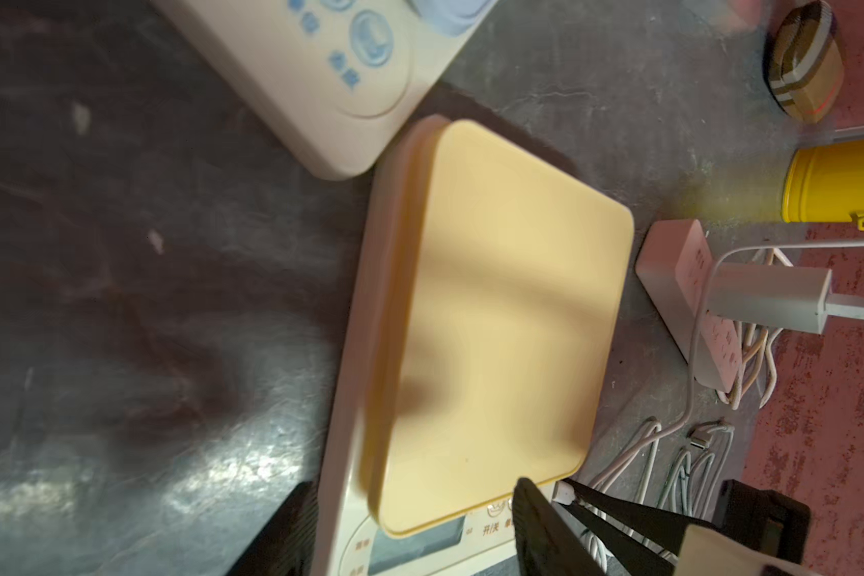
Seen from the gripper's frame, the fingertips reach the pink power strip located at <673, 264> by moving 17.0cm right, 0.8cm up and 14.8cm forward.
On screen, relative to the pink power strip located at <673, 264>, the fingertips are lower.
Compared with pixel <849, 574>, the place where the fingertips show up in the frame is higher.
